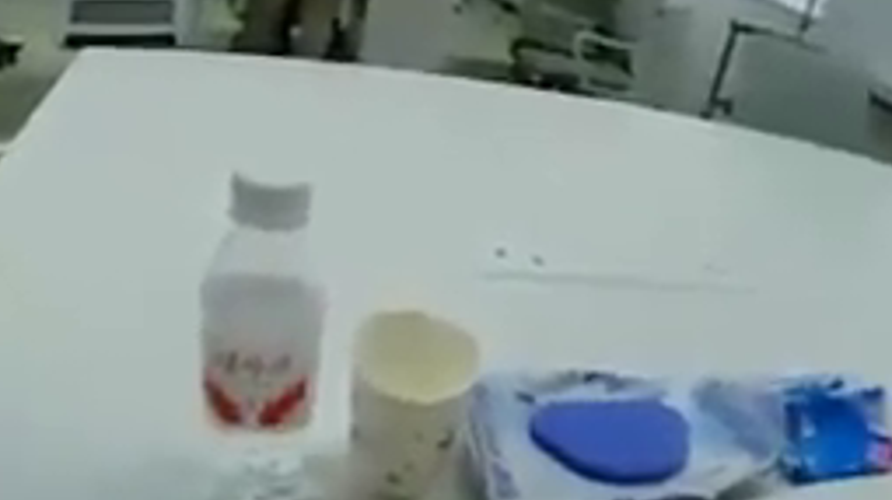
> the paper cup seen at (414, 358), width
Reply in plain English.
To grasp the paper cup seen at (414, 358), the gripper must open about 5.2 centimeters.
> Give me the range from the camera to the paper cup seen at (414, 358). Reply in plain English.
In camera coordinates, the paper cup seen at (414, 358) has a depth of 37.9 centimeters.
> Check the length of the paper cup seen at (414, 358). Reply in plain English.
The estimated length of the paper cup seen at (414, 358) is 9.9 centimeters.
